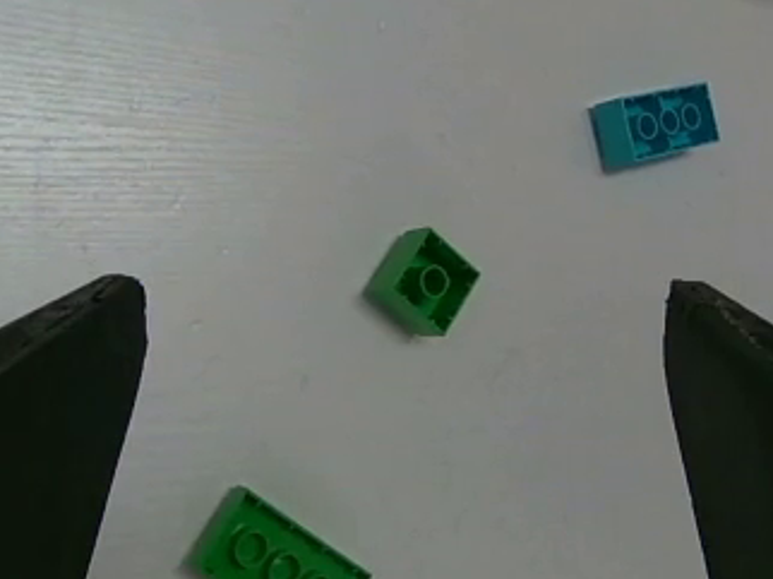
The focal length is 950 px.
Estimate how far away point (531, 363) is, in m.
0.426
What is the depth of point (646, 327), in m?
0.467
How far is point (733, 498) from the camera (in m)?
0.115
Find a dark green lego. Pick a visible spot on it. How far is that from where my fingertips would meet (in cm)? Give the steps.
Where the fingertips would meet: at (399, 300), depth: about 14.9 cm
Dark green lego: at (421, 282), depth: about 37.5 cm
Ahead = object depth - fingertip depth = 37.5 - 14.9 = 22.6 cm
Right of the fingertips: about 0.1 cm
Down from the fingertips: about 1.8 cm
Distance = sqrt(ahead^2 + right^2 + down^2) = sqrt(22.6^2 + 0.1^2 + 1.8^2) = 22.7 cm
